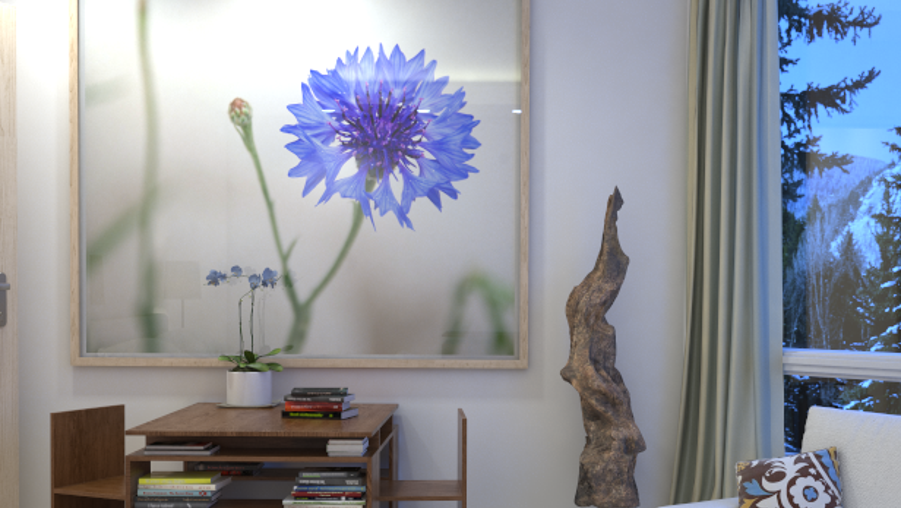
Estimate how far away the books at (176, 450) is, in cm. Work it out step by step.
Endpoints: (143, 449), (219, 449)
Physical size ≈ 23.2 cm
Size in pixels = 219 − 143 = 76 px
Focal length ≈ 1300 px
Distance = focal length × physical size ÷ size in pixels = 1300 × 23.2 ÷ 76 = 396.8 cm
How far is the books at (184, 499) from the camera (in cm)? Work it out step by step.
Endpoints: (136, 501), (218, 498)
Physical size ≈ 25.4 cm
Size in pixels = √((218 − 136)² + (501 − 498)²) = 82 px
Distance = focal length × physical size ÷ size in pixels = 1300 × 25.4 ÷ 82 = 402.7 cm
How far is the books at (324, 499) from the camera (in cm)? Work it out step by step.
Endpoints: (283, 499), (365, 500)
Physical size ≈ 25.5 cm
Size in pixels = √((365 − 283)² + (500 − 499)²) = 82 px
Distance = focal length × physical size ÷ size in pixels = 1300 × 25.5 ÷ 82 = 404.3 cm
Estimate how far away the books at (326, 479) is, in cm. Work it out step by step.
Endpoints: (296, 476), (366, 478)
Physical size ≈ 21.3 cm
Size in pixels = √((366 − 296)² + (478 − 476)²) = 70 px
Distance = focal length × physical size ÷ size in pixels = 1300 × 21.3 ÷ 70 = 395.6 cm
